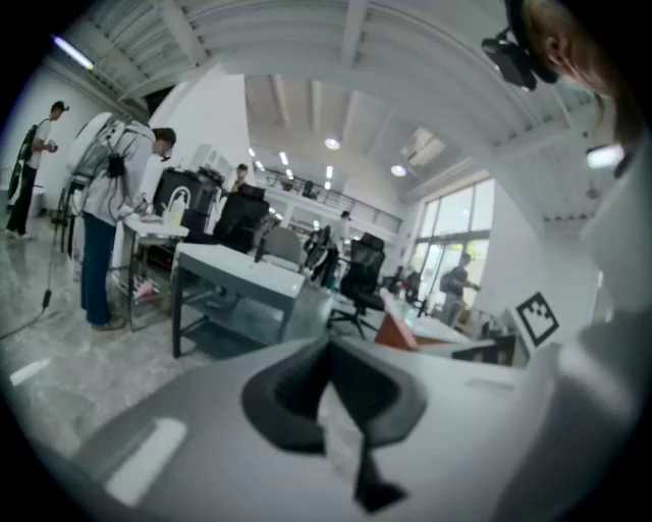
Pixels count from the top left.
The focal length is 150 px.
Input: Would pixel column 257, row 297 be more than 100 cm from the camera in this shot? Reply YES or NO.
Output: NO
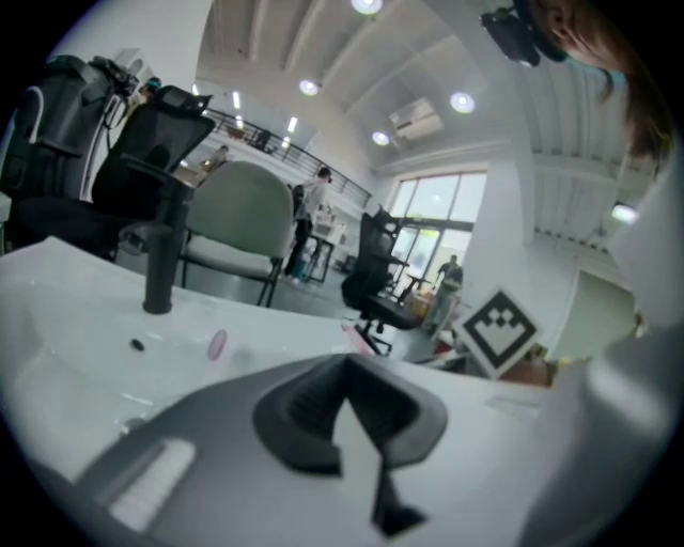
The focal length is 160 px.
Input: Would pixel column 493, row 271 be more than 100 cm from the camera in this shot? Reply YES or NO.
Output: YES
